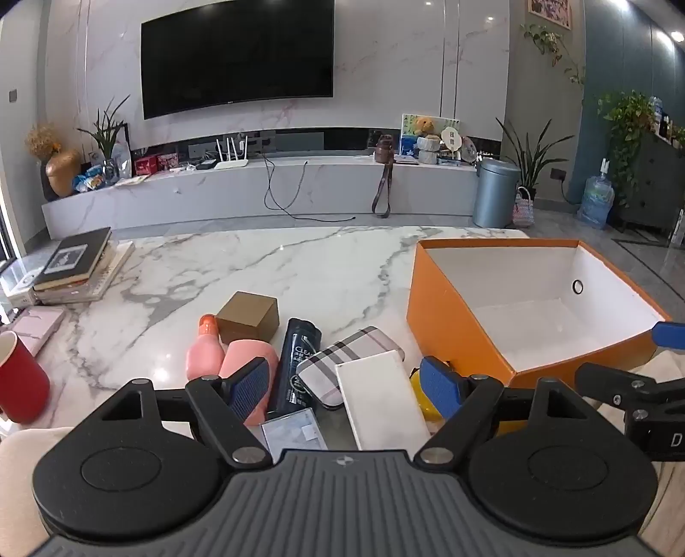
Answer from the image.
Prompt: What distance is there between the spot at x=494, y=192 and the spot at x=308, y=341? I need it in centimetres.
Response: ~168.1 cm

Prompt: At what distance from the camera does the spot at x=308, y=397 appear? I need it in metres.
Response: ~0.297 m

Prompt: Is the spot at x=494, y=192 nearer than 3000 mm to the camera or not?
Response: Yes

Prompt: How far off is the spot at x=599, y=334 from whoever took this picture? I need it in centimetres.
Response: ~36.8 cm

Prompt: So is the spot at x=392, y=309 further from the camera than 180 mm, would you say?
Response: Yes

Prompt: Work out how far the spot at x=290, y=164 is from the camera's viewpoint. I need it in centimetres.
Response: ~169.3 cm

